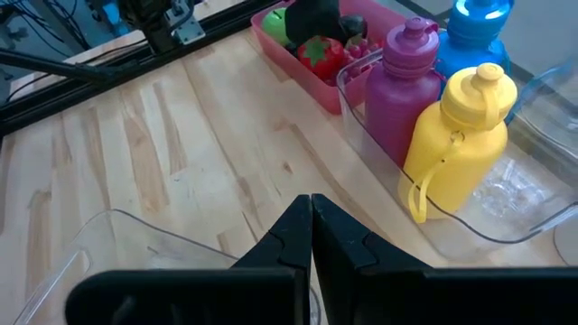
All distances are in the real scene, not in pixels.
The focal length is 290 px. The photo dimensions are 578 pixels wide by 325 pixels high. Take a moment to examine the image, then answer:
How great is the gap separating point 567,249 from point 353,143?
0.255 meters

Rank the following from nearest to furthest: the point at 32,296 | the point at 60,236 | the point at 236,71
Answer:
the point at 32,296, the point at 60,236, the point at 236,71

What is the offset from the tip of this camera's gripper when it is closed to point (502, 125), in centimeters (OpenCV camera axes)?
(16.5, -4.8, 12.9)

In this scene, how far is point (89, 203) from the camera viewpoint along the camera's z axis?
17.47 inches

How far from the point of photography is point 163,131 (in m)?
0.506

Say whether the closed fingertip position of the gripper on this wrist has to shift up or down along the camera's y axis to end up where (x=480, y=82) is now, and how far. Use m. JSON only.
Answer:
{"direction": "up", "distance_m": 0.074}

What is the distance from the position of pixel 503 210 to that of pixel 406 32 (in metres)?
0.242

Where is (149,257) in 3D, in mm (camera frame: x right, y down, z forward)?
(-181, 126, 380)

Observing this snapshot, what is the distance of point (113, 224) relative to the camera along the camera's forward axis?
41.7 cm

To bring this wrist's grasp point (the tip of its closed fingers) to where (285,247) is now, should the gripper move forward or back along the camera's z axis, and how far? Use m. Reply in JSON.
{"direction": "back", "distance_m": 0.043}

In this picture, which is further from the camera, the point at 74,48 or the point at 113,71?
the point at 74,48

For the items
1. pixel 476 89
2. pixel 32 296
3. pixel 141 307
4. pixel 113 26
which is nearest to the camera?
pixel 141 307

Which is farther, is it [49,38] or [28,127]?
[49,38]

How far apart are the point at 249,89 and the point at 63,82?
0.401m

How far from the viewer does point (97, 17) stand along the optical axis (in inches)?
99.41

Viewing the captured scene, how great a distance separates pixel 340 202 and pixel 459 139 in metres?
0.177

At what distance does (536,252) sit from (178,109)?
0.550m

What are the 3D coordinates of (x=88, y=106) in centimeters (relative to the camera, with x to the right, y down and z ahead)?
(-39.9, -11.0, 58.1)

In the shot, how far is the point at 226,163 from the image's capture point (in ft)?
1.461

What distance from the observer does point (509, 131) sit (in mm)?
391

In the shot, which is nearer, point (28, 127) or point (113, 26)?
point (28, 127)

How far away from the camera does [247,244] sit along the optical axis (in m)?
0.370

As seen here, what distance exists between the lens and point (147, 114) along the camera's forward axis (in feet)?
1.764

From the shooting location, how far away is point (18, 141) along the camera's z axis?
553mm

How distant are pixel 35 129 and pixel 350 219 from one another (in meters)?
0.705

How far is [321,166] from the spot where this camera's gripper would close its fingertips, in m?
0.308

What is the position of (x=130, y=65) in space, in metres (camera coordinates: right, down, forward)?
(-0.323, -0.196, 0.597)
